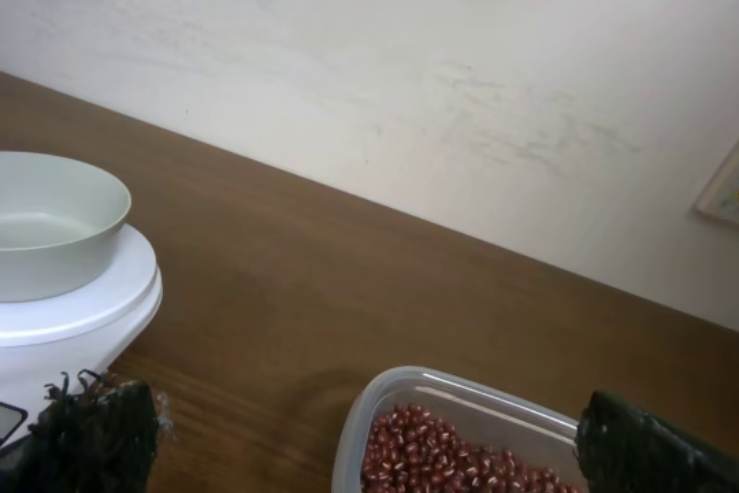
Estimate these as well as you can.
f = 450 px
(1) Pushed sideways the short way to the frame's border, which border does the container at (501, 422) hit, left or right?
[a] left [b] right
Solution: [b]
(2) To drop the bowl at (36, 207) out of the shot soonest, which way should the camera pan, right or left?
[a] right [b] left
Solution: [a]
